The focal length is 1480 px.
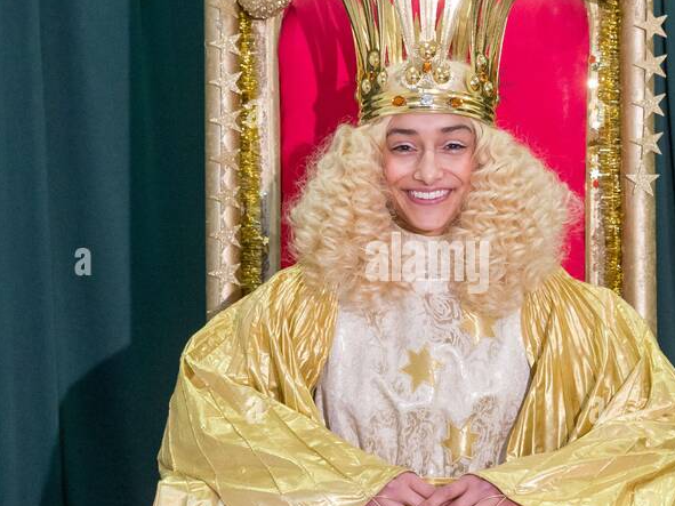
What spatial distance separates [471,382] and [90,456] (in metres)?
1.13

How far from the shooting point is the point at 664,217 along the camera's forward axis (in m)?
3.35

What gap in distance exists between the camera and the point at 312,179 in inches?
107

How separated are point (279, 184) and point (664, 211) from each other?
936 millimetres

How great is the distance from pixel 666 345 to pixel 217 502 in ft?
4.35

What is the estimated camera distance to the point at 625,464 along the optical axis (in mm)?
2318

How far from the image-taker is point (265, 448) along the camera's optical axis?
7.79 ft

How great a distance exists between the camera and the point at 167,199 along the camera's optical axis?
3.36 m

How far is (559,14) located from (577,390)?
2.62 feet

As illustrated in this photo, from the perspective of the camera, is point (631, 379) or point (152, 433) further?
point (152, 433)

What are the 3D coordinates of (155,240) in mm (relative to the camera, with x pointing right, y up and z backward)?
(-406, 27, -3367)

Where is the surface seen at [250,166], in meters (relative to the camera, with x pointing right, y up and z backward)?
(-0.17, 0.17, -2.96)

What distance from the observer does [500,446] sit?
2.54 metres

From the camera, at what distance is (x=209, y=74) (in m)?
2.95

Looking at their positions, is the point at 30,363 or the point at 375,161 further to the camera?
the point at 30,363

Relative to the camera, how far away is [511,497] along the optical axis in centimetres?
225

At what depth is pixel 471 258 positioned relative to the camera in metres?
2.61

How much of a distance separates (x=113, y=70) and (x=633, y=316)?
137 cm

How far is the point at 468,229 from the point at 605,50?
531 millimetres

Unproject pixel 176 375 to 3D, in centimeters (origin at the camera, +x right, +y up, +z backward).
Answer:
(-36, -28, -336)
